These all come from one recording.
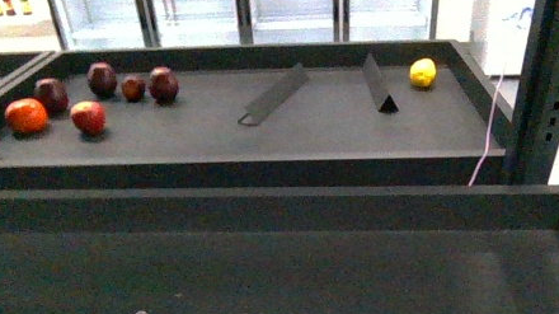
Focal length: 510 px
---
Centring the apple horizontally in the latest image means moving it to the right.
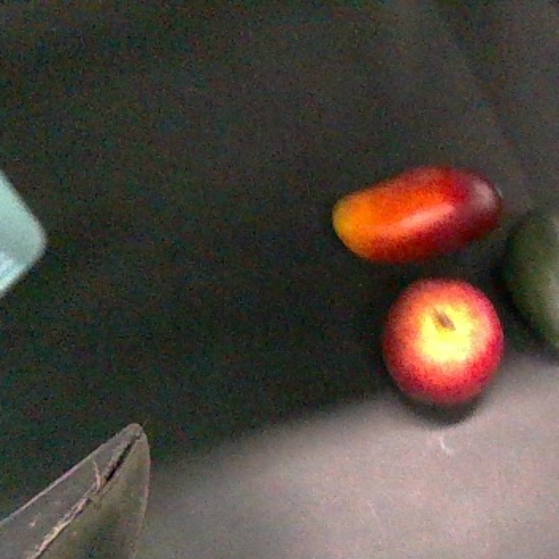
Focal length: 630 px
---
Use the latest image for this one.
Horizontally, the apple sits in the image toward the right.
